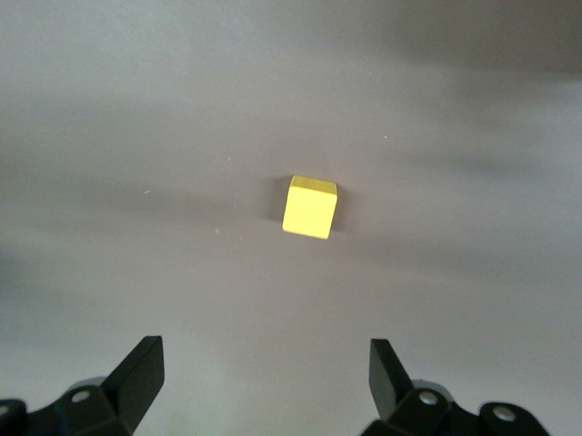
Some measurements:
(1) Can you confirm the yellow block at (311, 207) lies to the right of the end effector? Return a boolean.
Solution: true
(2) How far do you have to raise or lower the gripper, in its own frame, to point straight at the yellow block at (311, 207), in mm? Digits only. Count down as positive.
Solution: -48
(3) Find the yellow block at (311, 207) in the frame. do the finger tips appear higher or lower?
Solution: lower
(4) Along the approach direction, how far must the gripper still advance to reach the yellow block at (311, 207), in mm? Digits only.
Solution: 206
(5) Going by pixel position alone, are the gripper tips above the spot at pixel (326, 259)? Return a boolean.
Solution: false
